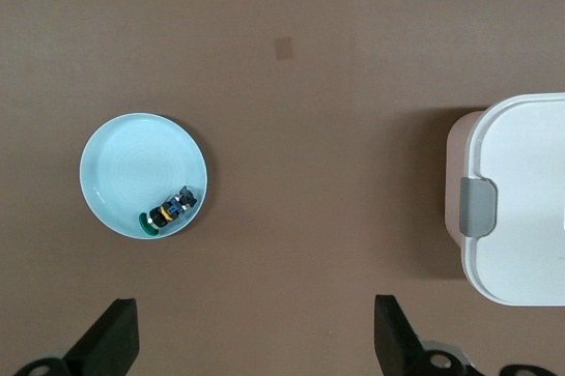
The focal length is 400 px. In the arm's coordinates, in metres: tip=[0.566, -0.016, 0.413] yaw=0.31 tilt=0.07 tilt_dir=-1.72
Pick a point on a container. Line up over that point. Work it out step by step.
Container: at (528, 197)
Spot straight below the gripper: (286, 151)
Error right in the image ≈ 0.263 m
Error up in the image ≈ -0.032 m
Image right, in the arm's axes = (cos(yaw), sin(yaw)) = (cos(0.31), sin(0.31)) = (0.952, 0.305)
Image up, in the arm's axes = (-sin(yaw), cos(yaw)) = (-0.305, 0.952)
Move = error right * image right + error up * image up = 0.263 * (0.952, 0.305) + (-0.032) * (-0.305, 0.952) = (0.260, 0.050) m
New position = tip + move = (0.566, -0.016) + (0.260, 0.050) = (0.826, 0.034) m
Distance to move = sqrt(0.260^2 + 0.050^2) = 0.265 m
Lined up before moving (within 0.02 m)? 0.265 >= 0.02, so no
